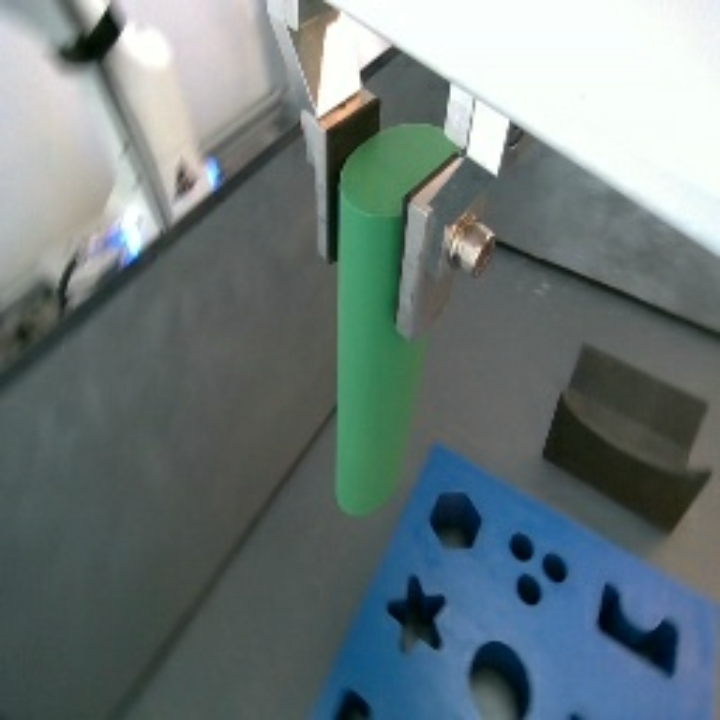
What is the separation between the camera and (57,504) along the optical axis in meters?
0.35

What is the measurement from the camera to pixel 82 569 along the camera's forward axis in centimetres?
35.8

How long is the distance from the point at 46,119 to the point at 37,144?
0.03 metres

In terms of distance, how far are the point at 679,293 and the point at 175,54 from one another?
0.90 meters

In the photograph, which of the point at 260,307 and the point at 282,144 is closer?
the point at 260,307

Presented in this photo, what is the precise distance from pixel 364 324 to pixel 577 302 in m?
0.51

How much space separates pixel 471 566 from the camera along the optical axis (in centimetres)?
35.3

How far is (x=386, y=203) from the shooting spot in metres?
0.12

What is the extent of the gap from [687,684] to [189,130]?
682 millimetres

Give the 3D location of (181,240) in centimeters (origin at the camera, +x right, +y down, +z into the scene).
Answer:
(-16.8, -9.1, 43.4)

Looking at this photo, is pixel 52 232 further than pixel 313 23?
Yes

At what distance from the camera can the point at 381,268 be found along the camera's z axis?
13.0 centimetres

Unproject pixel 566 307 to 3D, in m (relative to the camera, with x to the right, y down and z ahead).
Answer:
(0.276, -0.053, 0.563)

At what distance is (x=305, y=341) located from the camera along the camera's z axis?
49.4 cm

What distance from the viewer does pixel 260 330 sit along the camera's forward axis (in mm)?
466

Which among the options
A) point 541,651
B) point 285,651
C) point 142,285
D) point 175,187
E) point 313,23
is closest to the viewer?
point 313,23

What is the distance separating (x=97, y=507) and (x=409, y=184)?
0.36 metres

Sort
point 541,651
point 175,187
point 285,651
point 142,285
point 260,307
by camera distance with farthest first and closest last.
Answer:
point 175,187
point 260,307
point 142,285
point 285,651
point 541,651

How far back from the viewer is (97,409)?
37.7 centimetres

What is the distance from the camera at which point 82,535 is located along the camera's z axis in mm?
361

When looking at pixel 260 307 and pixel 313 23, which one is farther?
pixel 260 307

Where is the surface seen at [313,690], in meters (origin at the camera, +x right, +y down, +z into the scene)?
(-0.032, 0.204, 0.363)

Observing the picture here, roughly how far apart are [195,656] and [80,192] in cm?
67.0
